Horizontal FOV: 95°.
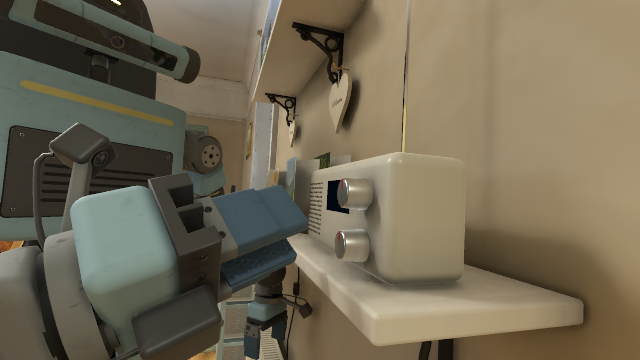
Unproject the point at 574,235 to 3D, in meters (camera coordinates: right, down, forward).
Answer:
(0.170, 0.037, 0.198)

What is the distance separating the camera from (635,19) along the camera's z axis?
175 millimetres

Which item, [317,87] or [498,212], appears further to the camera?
[317,87]

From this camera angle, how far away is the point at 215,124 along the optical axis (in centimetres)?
450.6

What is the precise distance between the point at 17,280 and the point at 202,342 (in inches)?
3.14

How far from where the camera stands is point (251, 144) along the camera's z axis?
126.53 inches

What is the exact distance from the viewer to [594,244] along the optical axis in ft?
0.61

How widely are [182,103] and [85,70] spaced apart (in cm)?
403.3

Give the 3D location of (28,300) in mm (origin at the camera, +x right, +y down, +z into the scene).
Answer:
(-113, 47, 115)

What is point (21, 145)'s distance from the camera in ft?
1.59

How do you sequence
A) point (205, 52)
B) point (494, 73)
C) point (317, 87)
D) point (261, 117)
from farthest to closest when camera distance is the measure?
point (205, 52)
point (261, 117)
point (317, 87)
point (494, 73)

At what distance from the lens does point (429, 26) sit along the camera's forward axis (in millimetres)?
364

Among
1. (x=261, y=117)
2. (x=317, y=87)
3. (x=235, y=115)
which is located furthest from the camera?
(x=235, y=115)

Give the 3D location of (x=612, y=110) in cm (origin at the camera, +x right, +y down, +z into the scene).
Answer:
(18.1, -4.3, 18.3)

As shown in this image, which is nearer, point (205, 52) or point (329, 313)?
point (329, 313)

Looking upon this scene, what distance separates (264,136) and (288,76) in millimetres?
1823

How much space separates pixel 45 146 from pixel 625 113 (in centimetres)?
73.4

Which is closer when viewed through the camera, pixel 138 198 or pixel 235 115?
pixel 138 198

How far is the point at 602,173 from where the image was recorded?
0.609 feet

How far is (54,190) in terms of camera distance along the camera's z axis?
1.710 feet

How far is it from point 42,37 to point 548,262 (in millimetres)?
963

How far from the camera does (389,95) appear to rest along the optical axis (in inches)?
17.55

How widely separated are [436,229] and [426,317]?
0.208ft
